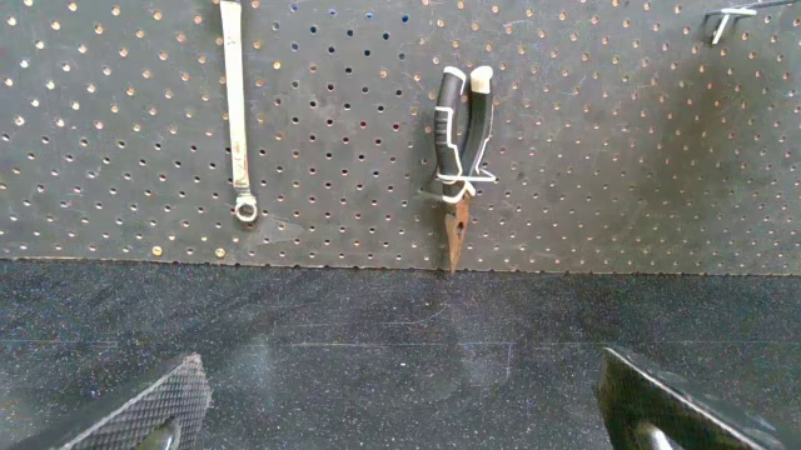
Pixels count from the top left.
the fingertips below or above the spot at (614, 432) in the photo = above
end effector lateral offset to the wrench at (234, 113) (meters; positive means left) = 0.13
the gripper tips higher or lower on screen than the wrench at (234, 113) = lower
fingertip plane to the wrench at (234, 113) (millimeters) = 226
